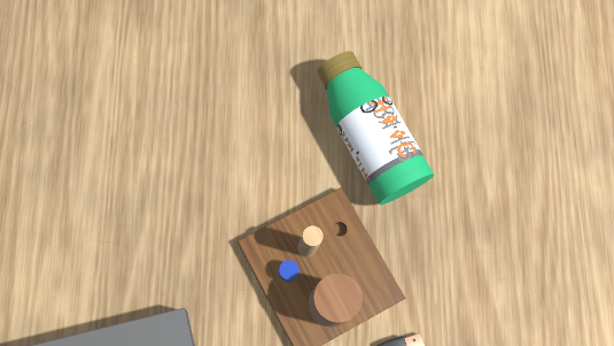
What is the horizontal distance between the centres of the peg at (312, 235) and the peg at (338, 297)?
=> 41 millimetres
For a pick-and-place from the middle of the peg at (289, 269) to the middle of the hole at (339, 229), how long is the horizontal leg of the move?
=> 47 millimetres
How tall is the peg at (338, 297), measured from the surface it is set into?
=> 40 millimetres
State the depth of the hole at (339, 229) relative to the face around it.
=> 7 millimetres
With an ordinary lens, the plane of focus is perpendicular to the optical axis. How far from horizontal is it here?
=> 17 degrees
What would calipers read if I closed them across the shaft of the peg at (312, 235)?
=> 13 millimetres
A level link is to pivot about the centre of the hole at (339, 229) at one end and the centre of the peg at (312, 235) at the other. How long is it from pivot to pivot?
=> 27 millimetres
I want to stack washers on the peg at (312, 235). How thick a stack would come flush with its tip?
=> 43 millimetres
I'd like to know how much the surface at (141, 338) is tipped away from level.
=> 0 degrees
